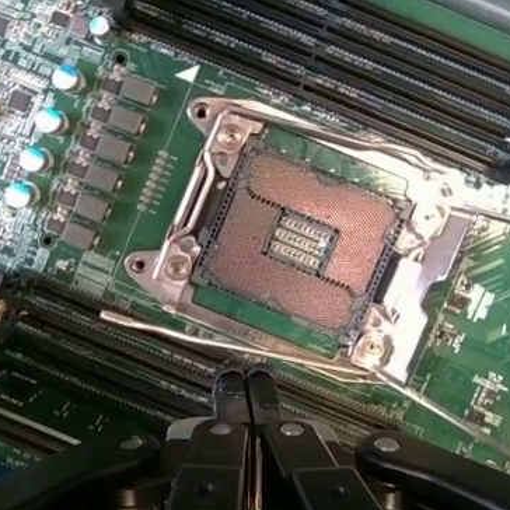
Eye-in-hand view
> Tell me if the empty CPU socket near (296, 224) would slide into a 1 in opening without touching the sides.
No
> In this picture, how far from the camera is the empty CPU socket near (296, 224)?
18.5 cm
